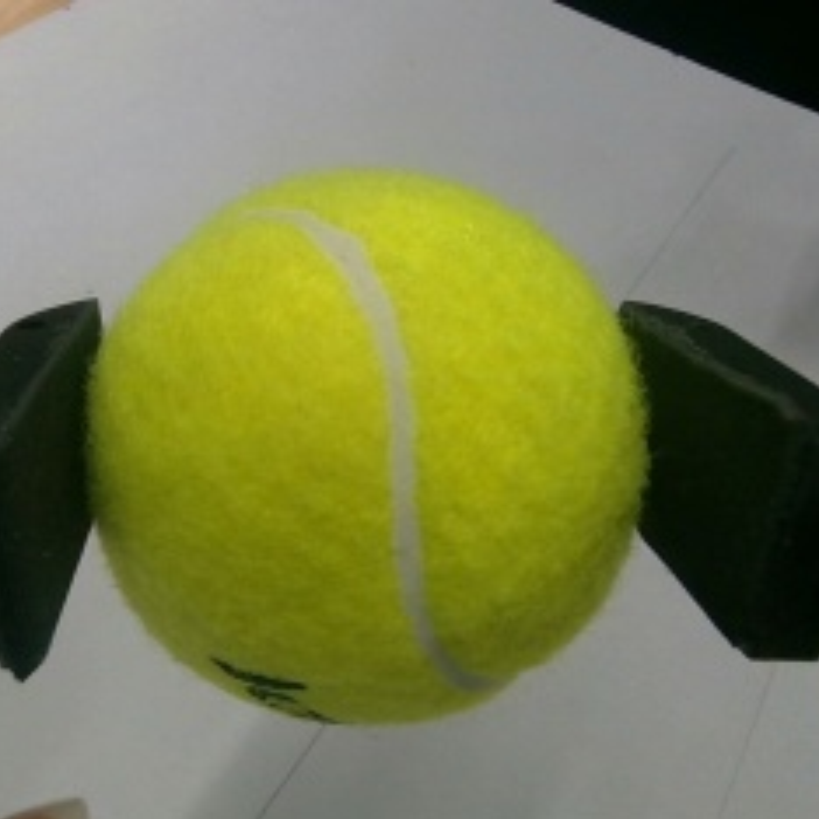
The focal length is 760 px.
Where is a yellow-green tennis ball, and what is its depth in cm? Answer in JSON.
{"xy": [365, 400], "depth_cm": 7.6}
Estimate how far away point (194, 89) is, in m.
0.341
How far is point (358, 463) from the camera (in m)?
0.076
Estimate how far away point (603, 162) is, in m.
0.344
